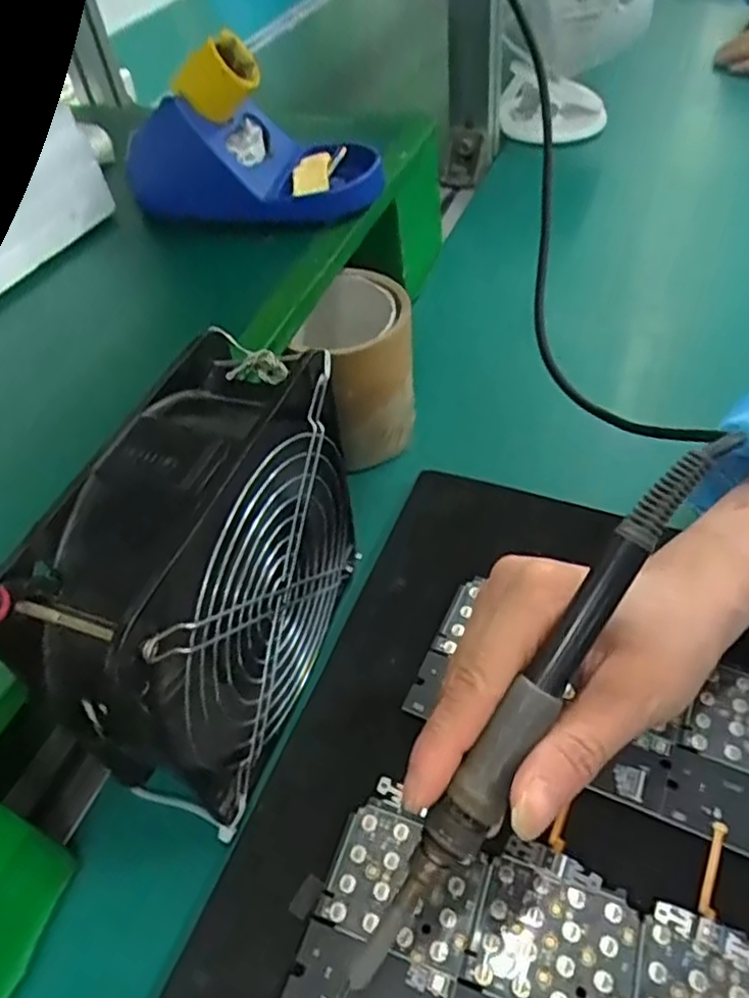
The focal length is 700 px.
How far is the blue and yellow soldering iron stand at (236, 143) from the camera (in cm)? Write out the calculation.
Opposite edges: (125, 161), (382, 161)
Actual size: about 15.6 cm
Size in the image = 382 - 125 = 257 px
Depth = focal length * actual size / size in the image = 700 * 15.6 / 257 = 42.5 cm
